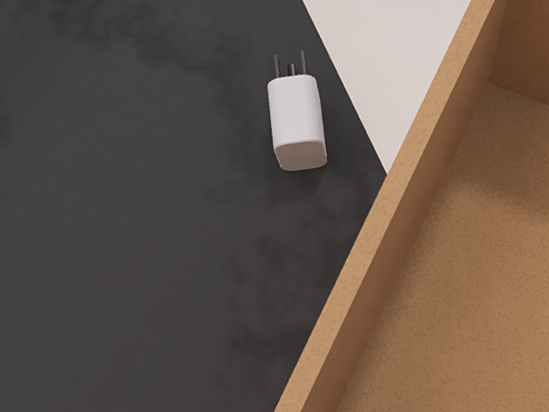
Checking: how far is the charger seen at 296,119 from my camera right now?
40.1 cm.

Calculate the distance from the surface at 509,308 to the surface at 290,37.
17.2 cm.

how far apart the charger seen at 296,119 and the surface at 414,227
7.1 cm.

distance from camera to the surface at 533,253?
40.6 cm.

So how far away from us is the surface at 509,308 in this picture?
40.0 cm.

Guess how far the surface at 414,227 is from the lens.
38.7 cm.

